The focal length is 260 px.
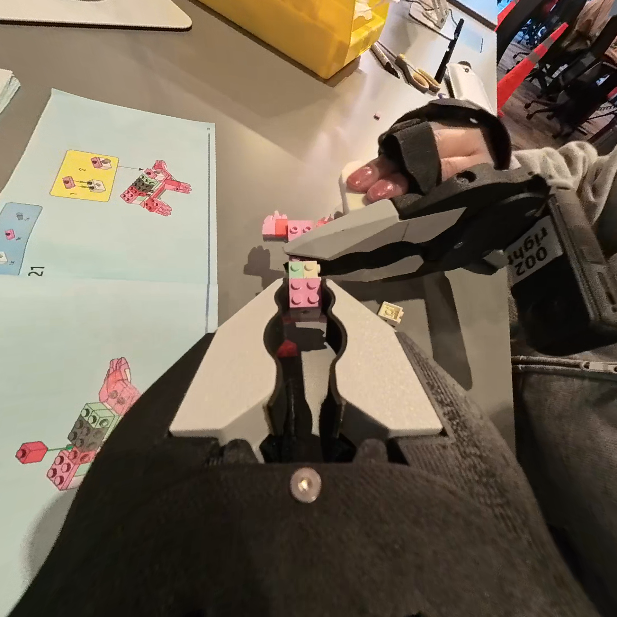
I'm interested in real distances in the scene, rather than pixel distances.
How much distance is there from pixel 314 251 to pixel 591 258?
15.3cm

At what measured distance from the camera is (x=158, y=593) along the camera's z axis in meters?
0.038

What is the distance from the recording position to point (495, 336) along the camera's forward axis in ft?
0.807

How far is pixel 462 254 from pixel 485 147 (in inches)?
2.66

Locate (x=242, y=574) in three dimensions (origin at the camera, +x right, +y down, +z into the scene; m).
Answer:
(-0.010, 0.041, 0.040)

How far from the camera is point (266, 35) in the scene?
37.4cm

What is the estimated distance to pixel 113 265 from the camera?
0.531 ft

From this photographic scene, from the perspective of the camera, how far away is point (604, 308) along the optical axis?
130 mm

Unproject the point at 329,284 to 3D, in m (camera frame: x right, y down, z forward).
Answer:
(0.010, -0.012, 0.127)

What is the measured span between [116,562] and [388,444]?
0.180 ft

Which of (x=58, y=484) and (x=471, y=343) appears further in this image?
(x=471, y=343)

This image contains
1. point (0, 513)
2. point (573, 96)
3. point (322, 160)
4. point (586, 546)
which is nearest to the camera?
point (0, 513)

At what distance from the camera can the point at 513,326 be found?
285mm

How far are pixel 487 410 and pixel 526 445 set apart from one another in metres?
0.053

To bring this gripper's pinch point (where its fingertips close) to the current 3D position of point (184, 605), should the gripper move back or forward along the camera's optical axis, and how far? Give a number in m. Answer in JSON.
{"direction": "back", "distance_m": 0.115}

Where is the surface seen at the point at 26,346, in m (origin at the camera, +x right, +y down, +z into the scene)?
(-0.121, 0.016, 0.112)

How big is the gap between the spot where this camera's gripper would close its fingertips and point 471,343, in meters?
0.173

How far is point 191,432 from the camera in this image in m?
0.063

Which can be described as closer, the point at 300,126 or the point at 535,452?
the point at 535,452

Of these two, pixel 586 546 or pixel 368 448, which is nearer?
pixel 368 448

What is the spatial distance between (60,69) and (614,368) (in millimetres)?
505

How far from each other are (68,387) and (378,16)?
0.672m

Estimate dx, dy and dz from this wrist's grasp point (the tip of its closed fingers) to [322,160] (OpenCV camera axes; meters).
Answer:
(0.015, -0.151, 0.138)

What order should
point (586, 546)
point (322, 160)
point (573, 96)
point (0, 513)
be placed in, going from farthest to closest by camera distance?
point (573, 96) > point (322, 160) > point (586, 546) > point (0, 513)

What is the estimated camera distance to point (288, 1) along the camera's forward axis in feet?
1.100

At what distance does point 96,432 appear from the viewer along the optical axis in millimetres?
116

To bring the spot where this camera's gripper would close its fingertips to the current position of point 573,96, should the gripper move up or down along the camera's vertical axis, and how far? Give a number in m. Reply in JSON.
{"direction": "up", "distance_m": 2.571}
